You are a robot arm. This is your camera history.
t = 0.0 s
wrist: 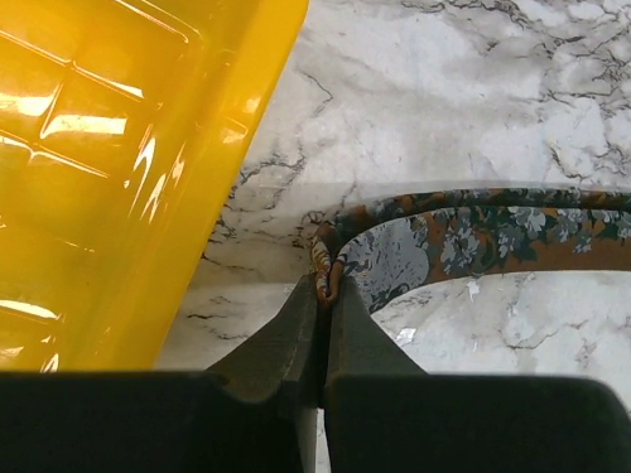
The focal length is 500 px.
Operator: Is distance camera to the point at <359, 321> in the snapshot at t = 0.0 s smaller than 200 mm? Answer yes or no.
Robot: yes
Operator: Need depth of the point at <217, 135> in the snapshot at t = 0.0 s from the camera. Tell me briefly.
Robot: Approximately 118 mm.
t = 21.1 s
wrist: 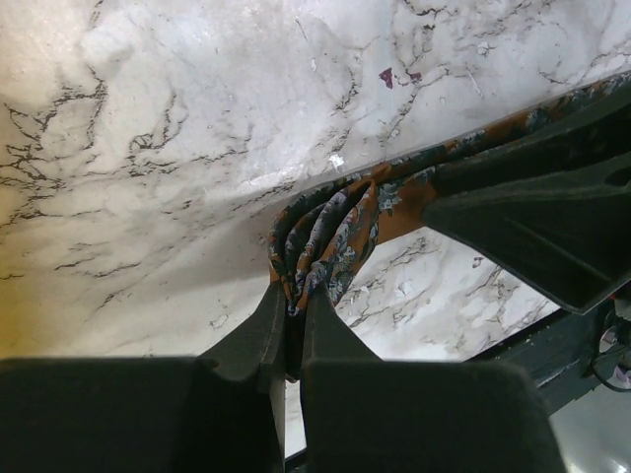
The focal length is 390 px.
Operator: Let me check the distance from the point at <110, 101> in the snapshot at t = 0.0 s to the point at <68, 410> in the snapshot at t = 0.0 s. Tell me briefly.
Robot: Roughly 149 mm in a straight line.
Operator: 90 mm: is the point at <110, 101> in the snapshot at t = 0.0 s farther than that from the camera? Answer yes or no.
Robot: yes
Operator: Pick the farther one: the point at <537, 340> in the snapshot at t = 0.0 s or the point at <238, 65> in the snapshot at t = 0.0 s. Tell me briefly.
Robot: The point at <537, 340> in the snapshot at t = 0.0 s is the farther one.
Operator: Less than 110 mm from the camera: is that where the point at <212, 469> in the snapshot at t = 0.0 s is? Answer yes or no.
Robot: yes
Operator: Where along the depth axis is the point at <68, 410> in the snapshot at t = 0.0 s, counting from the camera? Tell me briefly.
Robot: It's roughly 34 mm from the lens.
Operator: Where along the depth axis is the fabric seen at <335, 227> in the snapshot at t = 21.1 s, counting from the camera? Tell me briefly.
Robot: Roughly 166 mm from the viewpoint.
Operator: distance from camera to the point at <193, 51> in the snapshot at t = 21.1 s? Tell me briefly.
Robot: Around 142 mm.
